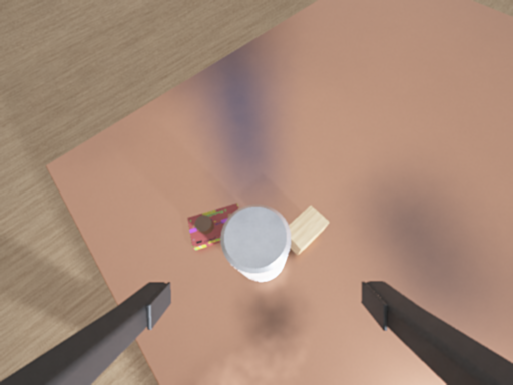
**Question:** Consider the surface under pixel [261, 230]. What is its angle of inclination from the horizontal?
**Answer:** 0 degrees

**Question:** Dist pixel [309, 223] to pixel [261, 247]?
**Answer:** 0.105 metres

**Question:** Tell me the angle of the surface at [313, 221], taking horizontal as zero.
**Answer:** 0 degrees

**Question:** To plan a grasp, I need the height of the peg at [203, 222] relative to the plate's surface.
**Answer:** 0.016 metres

